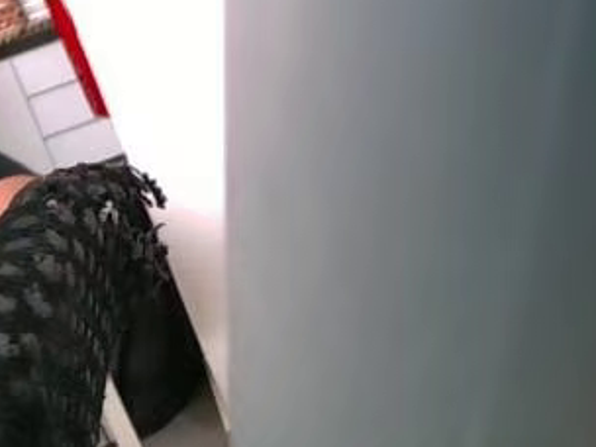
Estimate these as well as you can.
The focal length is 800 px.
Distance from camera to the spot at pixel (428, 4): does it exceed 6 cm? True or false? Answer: False.
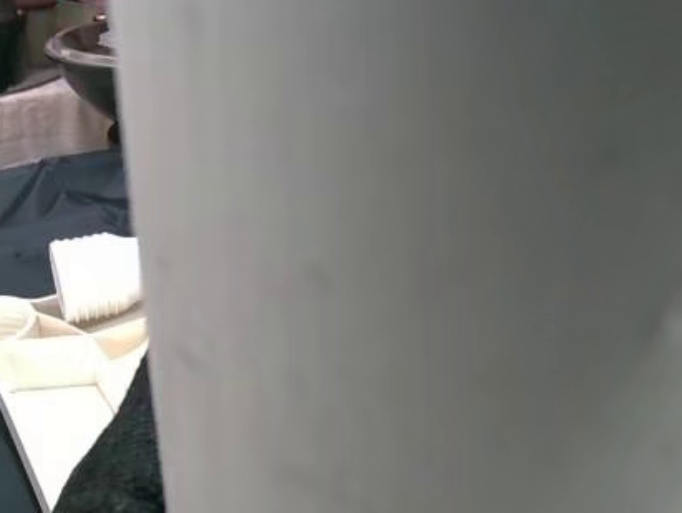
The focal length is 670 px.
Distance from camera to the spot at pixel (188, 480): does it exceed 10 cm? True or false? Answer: False.
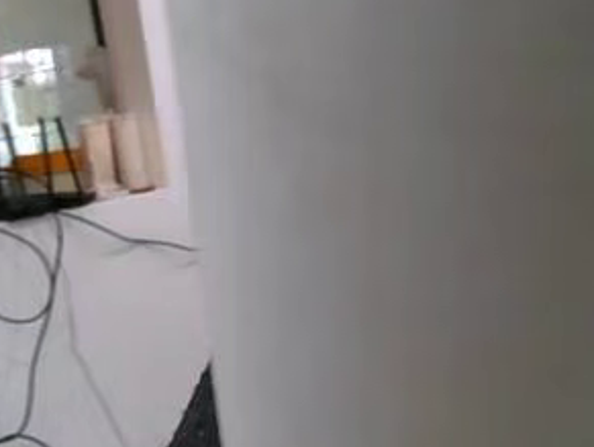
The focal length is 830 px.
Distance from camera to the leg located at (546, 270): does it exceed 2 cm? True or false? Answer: True.
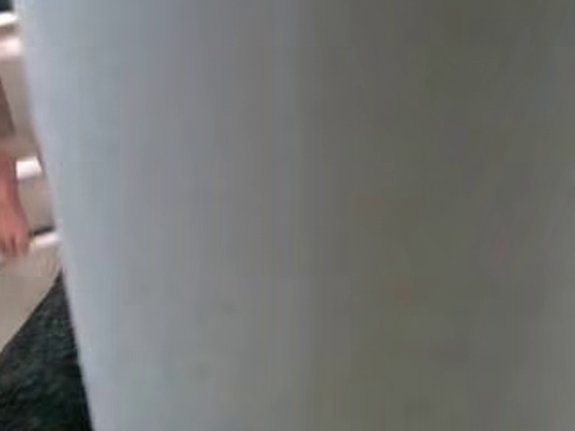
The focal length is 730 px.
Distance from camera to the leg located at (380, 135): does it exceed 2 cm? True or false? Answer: True.
